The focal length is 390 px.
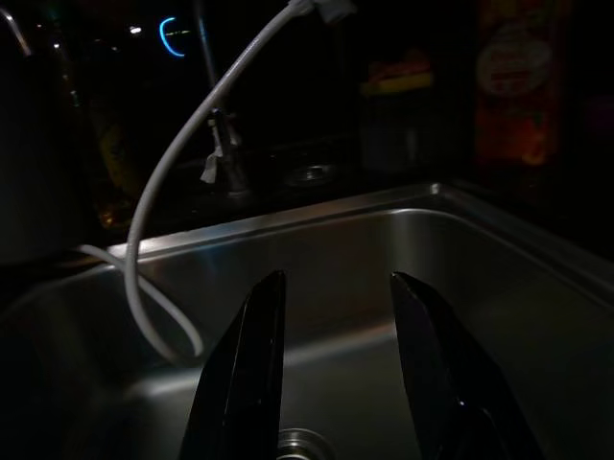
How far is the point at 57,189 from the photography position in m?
0.436

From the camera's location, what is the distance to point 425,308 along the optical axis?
87mm

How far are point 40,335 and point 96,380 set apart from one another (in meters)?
0.093

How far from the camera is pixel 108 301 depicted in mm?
469

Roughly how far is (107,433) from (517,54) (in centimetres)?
64.1

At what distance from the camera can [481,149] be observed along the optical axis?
0.486 meters

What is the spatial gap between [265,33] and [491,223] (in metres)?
0.301

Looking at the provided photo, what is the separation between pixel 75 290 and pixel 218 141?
0.817 ft

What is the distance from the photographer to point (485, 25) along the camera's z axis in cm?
43.4

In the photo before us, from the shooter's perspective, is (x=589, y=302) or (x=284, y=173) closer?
(x=589, y=302)

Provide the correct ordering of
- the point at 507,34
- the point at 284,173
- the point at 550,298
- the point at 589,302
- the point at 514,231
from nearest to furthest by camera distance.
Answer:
the point at 589,302
the point at 550,298
the point at 514,231
the point at 507,34
the point at 284,173

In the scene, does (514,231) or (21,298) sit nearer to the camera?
(514,231)

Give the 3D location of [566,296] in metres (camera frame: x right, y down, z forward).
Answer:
(0.212, 0.060, 0.307)

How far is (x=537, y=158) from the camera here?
1.458 ft

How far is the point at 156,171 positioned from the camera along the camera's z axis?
0.376m

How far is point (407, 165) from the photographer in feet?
1.728

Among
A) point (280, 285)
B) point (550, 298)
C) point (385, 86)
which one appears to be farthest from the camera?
point (385, 86)

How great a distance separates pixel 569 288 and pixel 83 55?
0.552 meters

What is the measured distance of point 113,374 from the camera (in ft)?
1.598

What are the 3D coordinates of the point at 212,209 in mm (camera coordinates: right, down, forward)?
(-124, -18, 516)

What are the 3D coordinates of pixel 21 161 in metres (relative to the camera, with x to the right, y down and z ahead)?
(-0.298, -0.065, 0.403)

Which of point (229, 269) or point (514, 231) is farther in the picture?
point (229, 269)

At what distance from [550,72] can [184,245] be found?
46.5 centimetres
